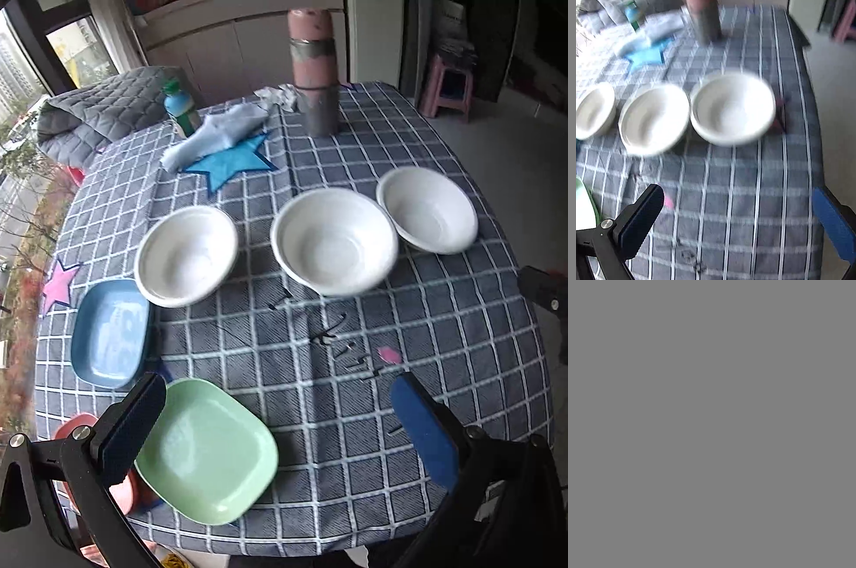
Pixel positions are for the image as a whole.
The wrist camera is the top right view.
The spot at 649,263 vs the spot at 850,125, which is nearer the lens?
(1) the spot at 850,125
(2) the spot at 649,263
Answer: 2
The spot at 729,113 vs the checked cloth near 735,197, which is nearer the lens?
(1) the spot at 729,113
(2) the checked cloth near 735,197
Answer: 2
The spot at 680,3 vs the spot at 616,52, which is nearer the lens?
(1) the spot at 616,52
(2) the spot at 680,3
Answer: 1
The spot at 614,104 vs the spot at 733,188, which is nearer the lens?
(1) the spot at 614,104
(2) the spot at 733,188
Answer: 2
